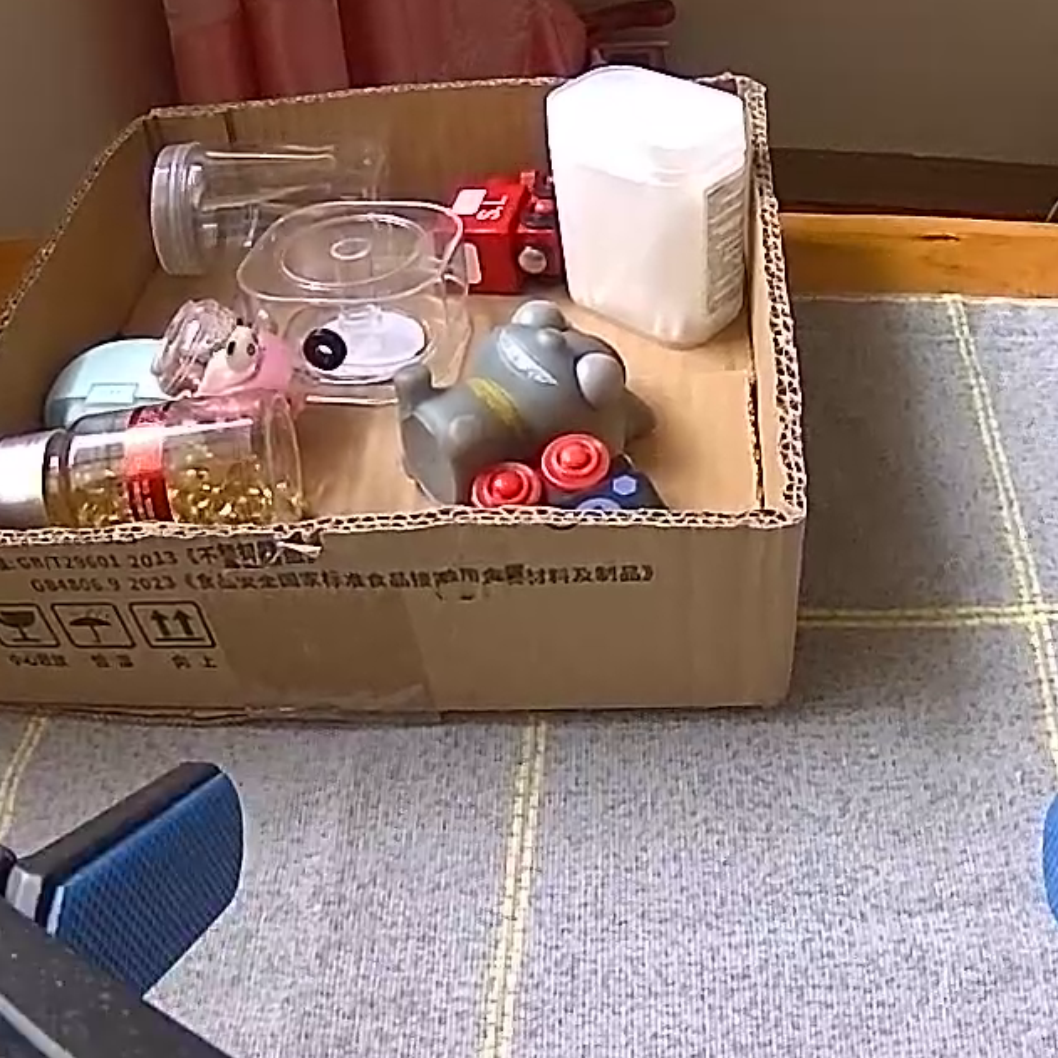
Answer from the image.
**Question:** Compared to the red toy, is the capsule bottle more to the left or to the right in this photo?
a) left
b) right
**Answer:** a

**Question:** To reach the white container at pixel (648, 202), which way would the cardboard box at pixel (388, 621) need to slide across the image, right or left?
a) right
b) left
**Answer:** a

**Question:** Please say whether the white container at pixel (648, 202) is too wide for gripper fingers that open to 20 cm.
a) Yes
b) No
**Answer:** b

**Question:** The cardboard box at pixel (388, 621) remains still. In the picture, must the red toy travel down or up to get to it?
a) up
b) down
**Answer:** b

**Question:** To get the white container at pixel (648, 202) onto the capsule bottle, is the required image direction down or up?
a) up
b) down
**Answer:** b

